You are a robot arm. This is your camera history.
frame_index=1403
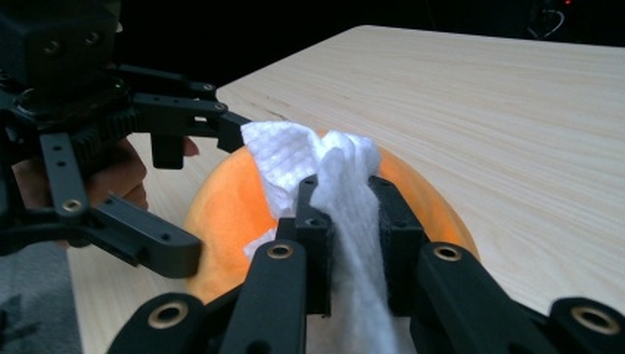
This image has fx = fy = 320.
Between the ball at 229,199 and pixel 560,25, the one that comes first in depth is the ball at 229,199.
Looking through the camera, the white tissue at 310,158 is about 112 millimetres away.
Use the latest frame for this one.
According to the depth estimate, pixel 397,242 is 75 millimetres from the camera.
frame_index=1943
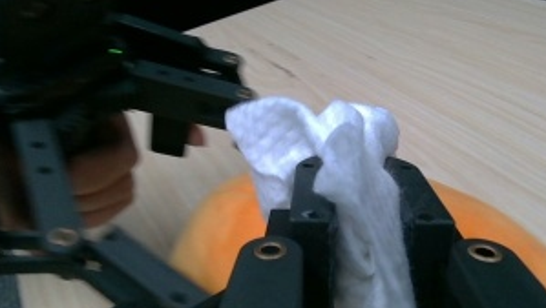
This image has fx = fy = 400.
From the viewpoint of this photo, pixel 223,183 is 298 millimetres away.
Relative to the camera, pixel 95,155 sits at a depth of 180 millimetres.
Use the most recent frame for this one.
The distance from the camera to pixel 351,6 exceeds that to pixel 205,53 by 344 millimetres.
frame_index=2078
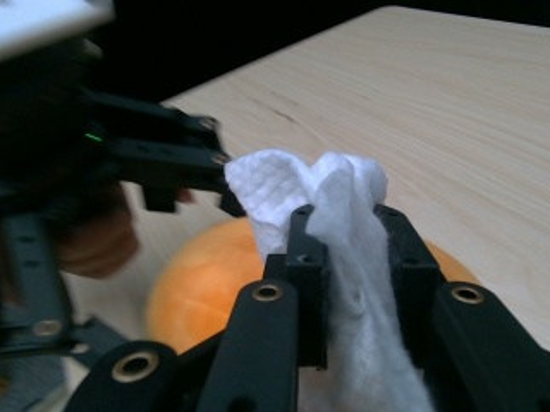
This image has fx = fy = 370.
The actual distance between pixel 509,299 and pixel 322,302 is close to 176 millimetres.
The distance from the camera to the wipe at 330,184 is 88 millimetres.
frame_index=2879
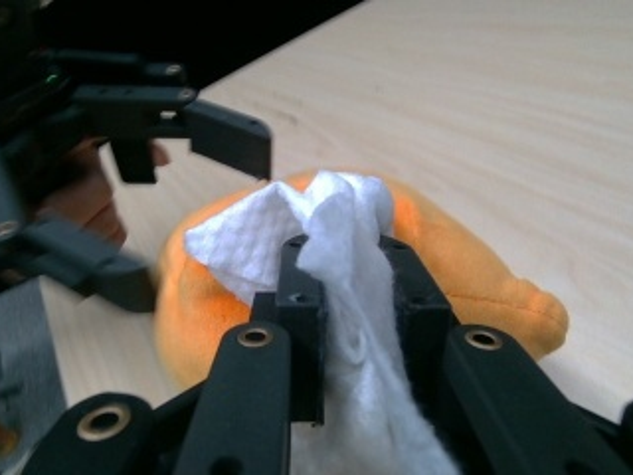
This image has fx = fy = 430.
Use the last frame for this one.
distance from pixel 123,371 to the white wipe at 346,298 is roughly 214 millimetres
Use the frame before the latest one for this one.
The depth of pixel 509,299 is 197 millimetres.
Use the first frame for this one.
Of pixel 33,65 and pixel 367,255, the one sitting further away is pixel 33,65.
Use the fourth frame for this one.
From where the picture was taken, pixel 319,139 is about 378 millimetres away.
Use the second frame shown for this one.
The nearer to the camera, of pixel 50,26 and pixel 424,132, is pixel 50,26.
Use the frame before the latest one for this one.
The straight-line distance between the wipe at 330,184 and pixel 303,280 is 25 millimetres.
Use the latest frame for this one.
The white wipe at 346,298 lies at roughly 80 millimetres from the camera.
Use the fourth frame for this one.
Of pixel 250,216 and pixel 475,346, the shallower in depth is pixel 475,346.
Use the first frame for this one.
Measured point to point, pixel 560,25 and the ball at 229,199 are 1929 millimetres apart.
